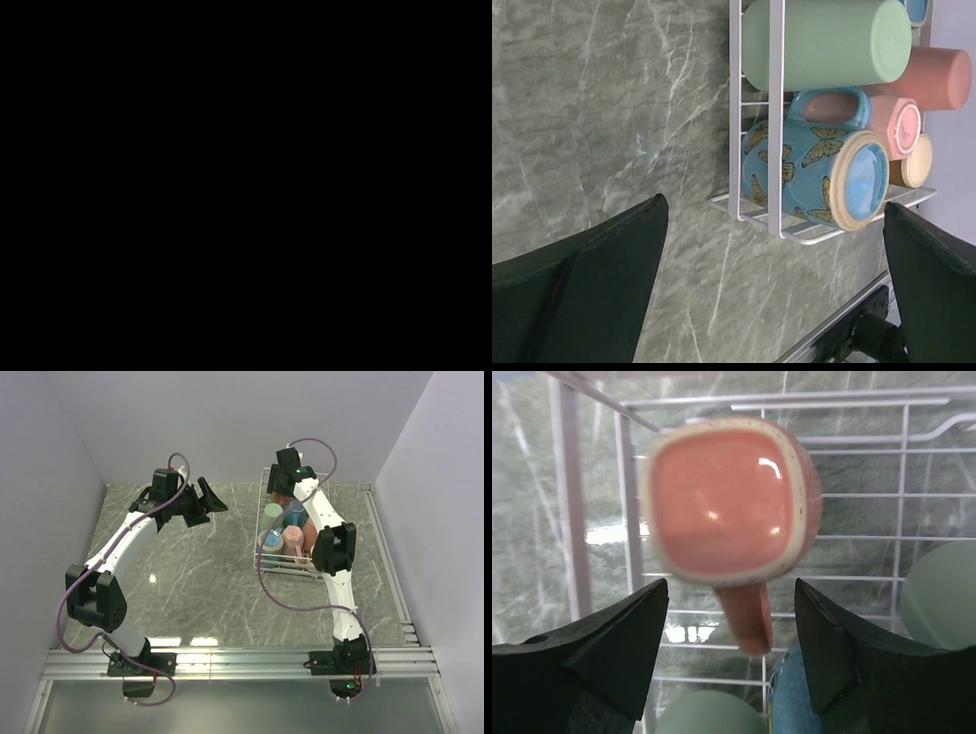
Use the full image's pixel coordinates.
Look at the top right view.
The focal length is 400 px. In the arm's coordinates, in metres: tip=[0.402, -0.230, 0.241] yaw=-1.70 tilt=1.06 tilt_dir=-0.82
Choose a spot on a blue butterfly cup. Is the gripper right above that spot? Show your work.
Blue butterfly cup: pixel (802, 164)
Going straight down, the gripper lands at: (563, 154)
Error right in the picture ≈ 0.132 m
Error up in the picture ≈ -0.008 m
Picture right, in the arm's axes = (cos(yaw), sin(yaw)) = (cos(-1.70), sin(-1.70)) = (-0.129, -0.992)
Picture up, in the arm's axes = (-sin(yaw), cos(yaw)) = (0.992, -0.129)
Move = error right * picture right + error up * picture up = 0.132 * (-0.129, -0.992) + (-0.008) * (0.992, -0.129) = (-0.025, -0.130) m
Goal = tip + move = (0.402, -0.230) + (-0.025, -0.130) = (0.377, -0.360) m
Distance to move = sqrt((-0.025)^2 + (-0.130)^2) = 0.132 m
Lined up (within 0.02 m)? 0.132 >= 0.02, so no
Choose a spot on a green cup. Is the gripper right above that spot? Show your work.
Green cup: pixel (823, 43)
Going straight down, the gripper lands at: (563, 154)
Error right in the picture ≈ 0.137 m
Error up in the picture ≈ 0.084 m
Picture right, in the arm's axes = (cos(yaw), sin(yaw)) = (cos(-1.70), sin(-1.70)) = (-0.129, -0.992)
Picture up, in the arm's axes = (-sin(yaw), cos(yaw)) = (0.992, -0.129)
Move = error right * picture right + error up * picture up = 0.137 * (-0.129, -0.992) + 0.084 * (0.992, -0.129) = (0.066, -0.147) m
Goal = tip + move = (0.402, -0.230) + (0.066, -0.147) = (0.468, -0.377) m
Distance to move = sqrt(0.066^2 + (-0.147)^2) = 0.161 m
Lined up (within 0.02 m)? 0.161 >= 0.02, so no
